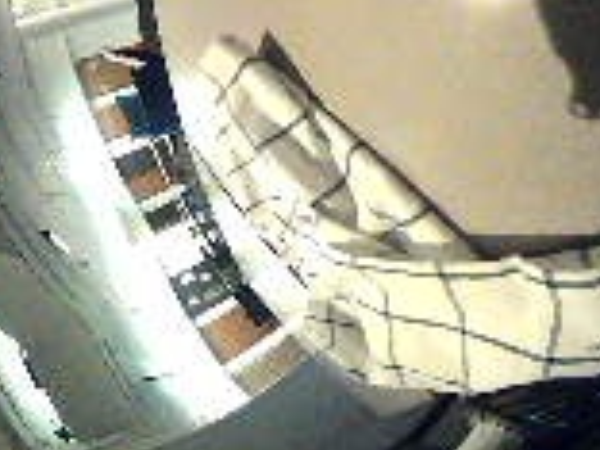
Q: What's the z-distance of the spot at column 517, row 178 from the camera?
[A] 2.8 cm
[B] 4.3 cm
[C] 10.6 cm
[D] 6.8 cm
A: C
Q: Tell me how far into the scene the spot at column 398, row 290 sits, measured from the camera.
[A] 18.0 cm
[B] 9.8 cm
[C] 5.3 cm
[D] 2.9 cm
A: A
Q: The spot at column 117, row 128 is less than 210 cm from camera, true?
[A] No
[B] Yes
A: A
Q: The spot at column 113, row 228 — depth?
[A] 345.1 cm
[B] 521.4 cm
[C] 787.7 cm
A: B
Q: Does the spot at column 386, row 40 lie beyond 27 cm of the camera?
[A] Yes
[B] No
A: B
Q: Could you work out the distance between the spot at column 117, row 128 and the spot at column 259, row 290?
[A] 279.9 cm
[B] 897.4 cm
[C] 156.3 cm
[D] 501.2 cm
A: D
